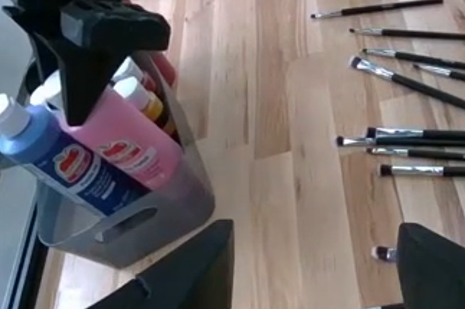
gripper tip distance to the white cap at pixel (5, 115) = 33 cm
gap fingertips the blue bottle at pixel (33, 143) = 32 cm
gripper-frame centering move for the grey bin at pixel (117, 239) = left: 14 cm, then down: 13 cm
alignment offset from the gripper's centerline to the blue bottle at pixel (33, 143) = left: 20 cm, then down: 5 cm
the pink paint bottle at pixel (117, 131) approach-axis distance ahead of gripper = 25 cm
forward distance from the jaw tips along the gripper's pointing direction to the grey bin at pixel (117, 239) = 25 cm
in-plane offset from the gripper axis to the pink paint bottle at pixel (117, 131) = left: 13 cm, then down: 4 cm
